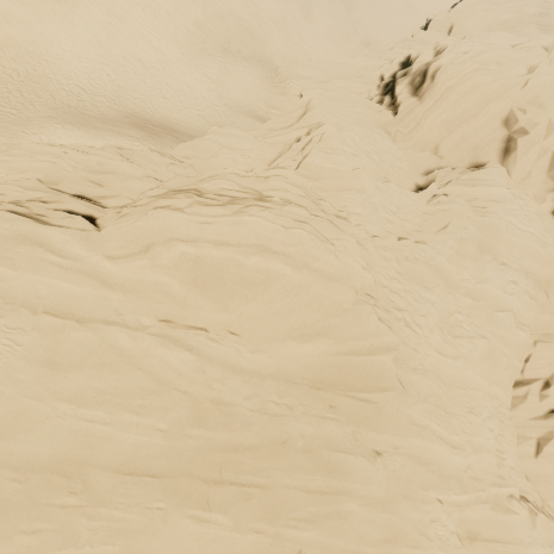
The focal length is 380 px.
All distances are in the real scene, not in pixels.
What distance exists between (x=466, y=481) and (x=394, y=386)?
19.7 feet

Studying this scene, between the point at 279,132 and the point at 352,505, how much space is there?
19.7 metres

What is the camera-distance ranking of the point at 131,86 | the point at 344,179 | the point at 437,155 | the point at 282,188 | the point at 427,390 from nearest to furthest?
the point at 427,390, the point at 282,188, the point at 344,179, the point at 437,155, the point at 131,86

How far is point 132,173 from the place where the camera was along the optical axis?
18.1 metres

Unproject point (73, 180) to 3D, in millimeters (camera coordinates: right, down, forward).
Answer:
(-9009, -4210, 17171)

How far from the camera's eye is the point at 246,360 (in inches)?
513

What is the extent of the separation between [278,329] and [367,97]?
2970 cm

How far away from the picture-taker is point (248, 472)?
12.8 meters

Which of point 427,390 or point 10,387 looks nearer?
point 10,387

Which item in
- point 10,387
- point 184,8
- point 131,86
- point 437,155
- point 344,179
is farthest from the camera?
point 184,8

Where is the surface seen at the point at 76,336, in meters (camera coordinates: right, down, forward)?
(-6.48, 1.95, 12.23)

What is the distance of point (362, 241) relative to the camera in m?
15.9

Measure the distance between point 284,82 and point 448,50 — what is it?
15.8 metres

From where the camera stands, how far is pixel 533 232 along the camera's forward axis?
64.1ft

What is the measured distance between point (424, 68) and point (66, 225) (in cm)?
2449

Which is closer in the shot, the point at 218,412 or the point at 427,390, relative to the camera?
the point at 218,412

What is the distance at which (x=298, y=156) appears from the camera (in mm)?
19964

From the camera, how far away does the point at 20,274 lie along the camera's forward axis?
39.7ft

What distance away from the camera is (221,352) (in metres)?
12.6

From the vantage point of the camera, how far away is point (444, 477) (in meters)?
13.7

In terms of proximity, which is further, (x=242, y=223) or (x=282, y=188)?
(x=282, y=188)

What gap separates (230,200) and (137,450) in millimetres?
9167

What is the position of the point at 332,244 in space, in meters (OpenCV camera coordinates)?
(1.81, -1.01, 12.47)
